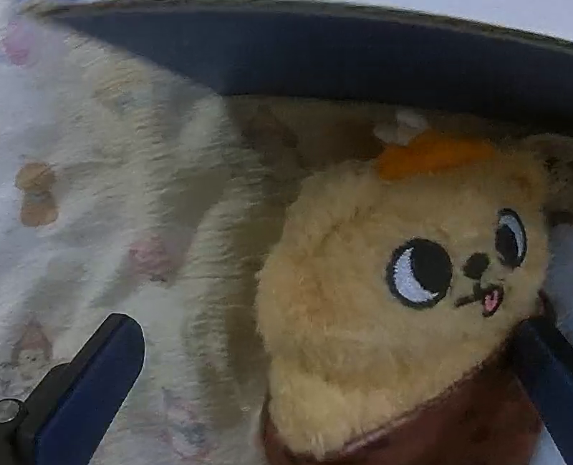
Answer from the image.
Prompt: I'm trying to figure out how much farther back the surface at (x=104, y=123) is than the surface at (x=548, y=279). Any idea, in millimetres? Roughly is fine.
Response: approximately 63 mm

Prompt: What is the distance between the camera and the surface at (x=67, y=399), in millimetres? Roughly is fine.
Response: approximately 76 mm

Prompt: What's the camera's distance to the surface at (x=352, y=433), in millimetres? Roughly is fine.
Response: approximately 93 mm

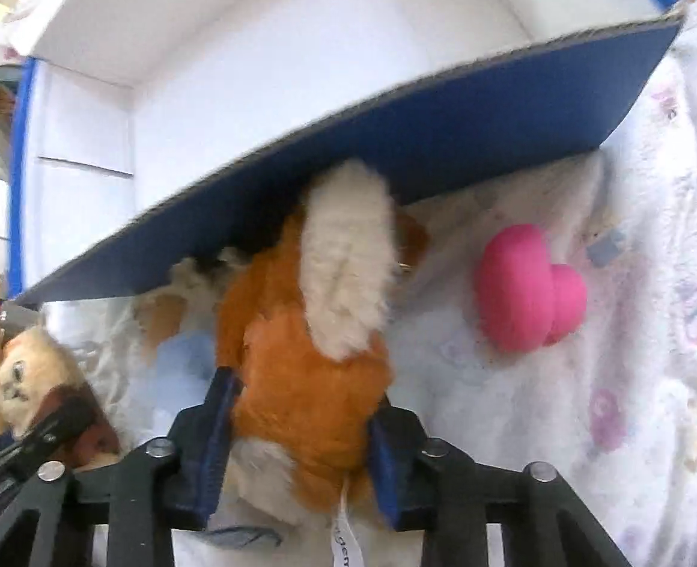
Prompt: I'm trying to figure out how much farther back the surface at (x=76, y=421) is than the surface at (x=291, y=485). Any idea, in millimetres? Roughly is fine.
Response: approximately 48 mm

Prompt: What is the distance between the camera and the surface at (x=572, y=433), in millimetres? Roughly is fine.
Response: approximately 120 mm

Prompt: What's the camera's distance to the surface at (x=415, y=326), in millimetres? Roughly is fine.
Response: approximately 162 mm

